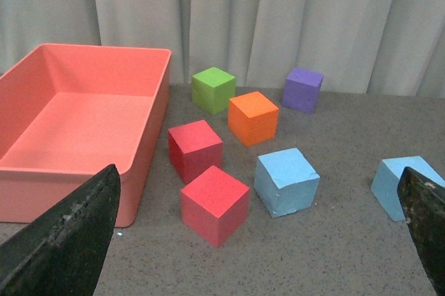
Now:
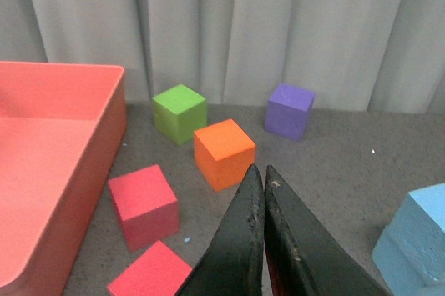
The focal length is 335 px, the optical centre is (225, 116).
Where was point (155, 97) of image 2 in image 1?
[194, 75]
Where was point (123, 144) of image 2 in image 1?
[168, 114]
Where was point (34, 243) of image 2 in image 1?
[134, 153]
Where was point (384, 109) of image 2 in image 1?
[381, 92]
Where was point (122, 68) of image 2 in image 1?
[169, 51]
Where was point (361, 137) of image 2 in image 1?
[361, 111]
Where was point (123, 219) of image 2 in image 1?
[184, 152]
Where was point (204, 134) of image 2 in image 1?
[237, 100]
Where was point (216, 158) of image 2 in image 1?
[249, 116]
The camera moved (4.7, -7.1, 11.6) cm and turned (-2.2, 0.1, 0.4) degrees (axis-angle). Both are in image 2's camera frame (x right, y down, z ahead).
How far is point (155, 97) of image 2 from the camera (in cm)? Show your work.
Match in image 1: (194, 75)
Lens distortion: small
Without the rotation = (194, 75) rotated by (2.2, -0.1, -0.4) degrees = (193, 62)
Disparity in x = 193 - 155 = 38 px
Pixels from centre = 193 - 225 = -32 px
Depth = (focal length · move right - pixels from centre · move ahead) / disparity = (335 · 4.7 - (-32) · 11.6) / 38 = (1574.5 - (-371.2)) / 38 = 1945.7 / 38 = 51.2 cm
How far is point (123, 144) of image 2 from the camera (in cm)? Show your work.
Match in image 1: (168, 114)
Lens distortion: small
Without the rotation = (168, 114) rotated by (2.2, -0.1, -0.4) degrees = (167, 102)
Disparity in x = 167 - 123 = 44 px
Pixels from centre = 167 - 225 = -58 px
Depth = (focal length · move right - pixels from centre · move ahead) / disparity = (335 · 4.7 - (-58) · 11.6) / 44 = (1574.5 - (-672.8)) / 44 = 2247.3 / 44 = 51.1 cm
